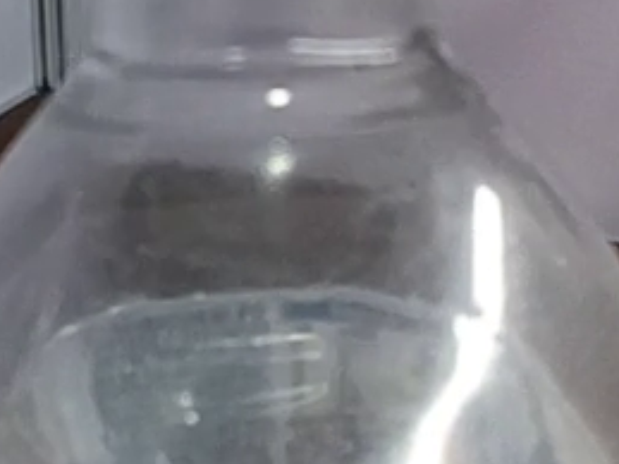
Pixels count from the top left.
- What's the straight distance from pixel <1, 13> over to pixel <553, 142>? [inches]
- 22.9in
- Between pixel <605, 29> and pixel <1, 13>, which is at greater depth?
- pixel <1, 13>
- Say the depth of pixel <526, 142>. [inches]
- 29.5in
